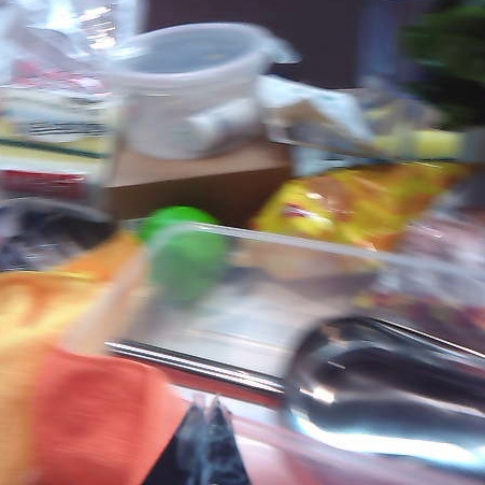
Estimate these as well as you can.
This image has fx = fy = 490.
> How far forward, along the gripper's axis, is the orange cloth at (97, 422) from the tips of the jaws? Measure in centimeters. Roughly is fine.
The orange cloth at (97, 422) is 9 cm ahead.
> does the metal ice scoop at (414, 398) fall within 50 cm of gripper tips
Yes
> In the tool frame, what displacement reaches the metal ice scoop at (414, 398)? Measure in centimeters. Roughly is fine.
You'd move 11 cm right, 16 cm down and 14 cm forward.
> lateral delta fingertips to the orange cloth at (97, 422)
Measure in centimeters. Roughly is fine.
Maybe 7 cm left.
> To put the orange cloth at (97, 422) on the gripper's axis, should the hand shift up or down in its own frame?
In the gripper's frame, pointing straight at the orange cloth at (97, 422) requires the gripper to move down.
